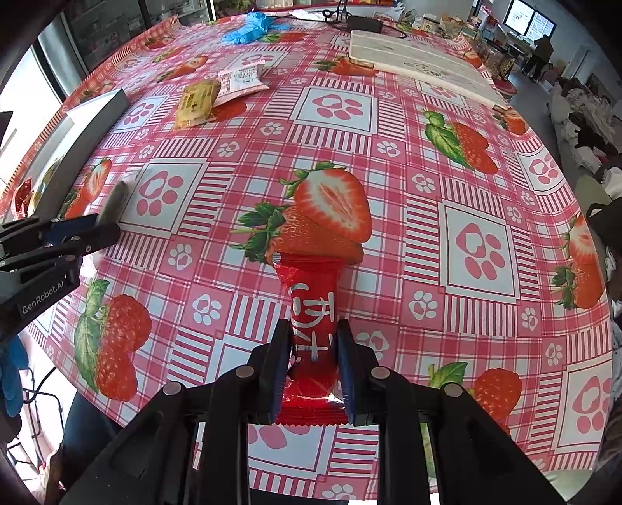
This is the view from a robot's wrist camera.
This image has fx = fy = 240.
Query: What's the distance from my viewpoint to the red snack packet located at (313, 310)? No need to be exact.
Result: Its depth is about 11 centimeters.
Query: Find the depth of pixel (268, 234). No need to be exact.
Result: I'd say 15 centimeters.
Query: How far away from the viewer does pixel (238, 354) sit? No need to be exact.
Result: Pixel (238, 354) sits about 12 centimeters away.
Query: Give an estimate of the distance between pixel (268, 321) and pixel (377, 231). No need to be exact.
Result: The distance is about 9 centimeters.
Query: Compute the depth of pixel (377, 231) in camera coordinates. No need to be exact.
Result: It's roughly 15 centimeters from the lens.
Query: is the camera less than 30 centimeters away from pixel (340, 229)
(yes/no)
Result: Yes.
